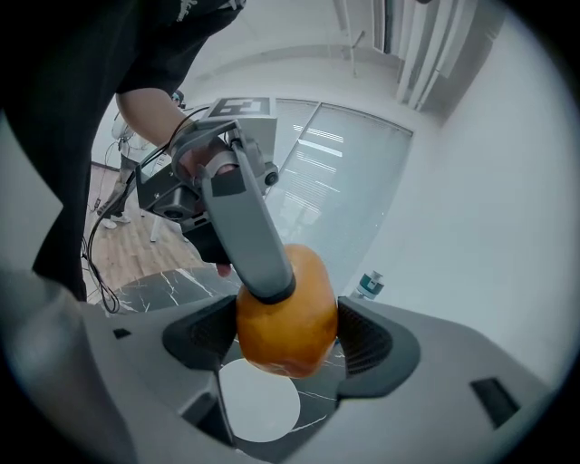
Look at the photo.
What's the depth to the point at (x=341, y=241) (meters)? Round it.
1.15 meters

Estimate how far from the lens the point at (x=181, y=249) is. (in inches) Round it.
63 inches

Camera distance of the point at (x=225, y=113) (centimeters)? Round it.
8 centimeters

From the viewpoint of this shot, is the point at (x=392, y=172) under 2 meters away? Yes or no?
Yes

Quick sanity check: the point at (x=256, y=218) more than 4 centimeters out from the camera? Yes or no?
Yes

